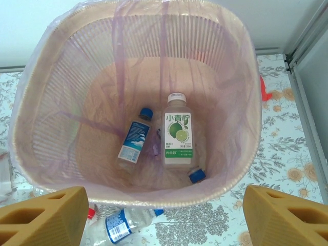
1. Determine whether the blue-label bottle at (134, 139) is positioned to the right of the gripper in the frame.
No.
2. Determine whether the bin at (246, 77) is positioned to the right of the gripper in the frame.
Yes.
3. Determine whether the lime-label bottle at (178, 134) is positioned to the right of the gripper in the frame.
Yes.
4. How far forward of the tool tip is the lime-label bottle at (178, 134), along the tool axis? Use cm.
27.6
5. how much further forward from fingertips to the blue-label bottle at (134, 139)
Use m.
0.302
